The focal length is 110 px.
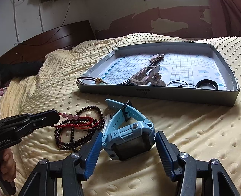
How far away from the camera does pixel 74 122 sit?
0.181m

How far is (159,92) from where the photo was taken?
0.168m

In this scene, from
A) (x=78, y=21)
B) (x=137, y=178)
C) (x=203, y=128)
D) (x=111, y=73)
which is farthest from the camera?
(x=78, y=21)

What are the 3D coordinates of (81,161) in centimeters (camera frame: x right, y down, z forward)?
(-2.8, 4.5, 7.0)

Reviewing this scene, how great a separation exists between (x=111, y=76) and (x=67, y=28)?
1317mm

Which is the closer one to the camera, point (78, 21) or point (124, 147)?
point (124, 147)

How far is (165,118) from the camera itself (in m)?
0.148

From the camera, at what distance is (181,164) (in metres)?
0.063

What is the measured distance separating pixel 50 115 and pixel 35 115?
0.88 inches

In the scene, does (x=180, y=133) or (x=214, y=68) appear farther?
(x=214, y=68)

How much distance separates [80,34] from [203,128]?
157.7 centimetres

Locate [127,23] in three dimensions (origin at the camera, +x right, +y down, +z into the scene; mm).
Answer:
(65, -855, 1104)

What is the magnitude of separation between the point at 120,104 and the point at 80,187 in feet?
0.417

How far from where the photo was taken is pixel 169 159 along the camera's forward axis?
0.068 meters

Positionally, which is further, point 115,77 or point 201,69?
point 115,77

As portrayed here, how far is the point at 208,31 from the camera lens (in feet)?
2.110

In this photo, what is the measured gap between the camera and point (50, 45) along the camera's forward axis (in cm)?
101.7

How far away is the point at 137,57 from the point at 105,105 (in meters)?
0.221

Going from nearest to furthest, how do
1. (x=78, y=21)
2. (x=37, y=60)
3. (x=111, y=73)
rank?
1. (x=111, y=73)
2. (x=37, y=60)
3. (x=78, y=21)

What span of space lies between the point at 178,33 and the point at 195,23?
0.676ft

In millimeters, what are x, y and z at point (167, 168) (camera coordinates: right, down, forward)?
(34, 52, 68)

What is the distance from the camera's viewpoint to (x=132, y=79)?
205 mm

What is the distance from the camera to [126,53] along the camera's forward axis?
41.1 centimetres
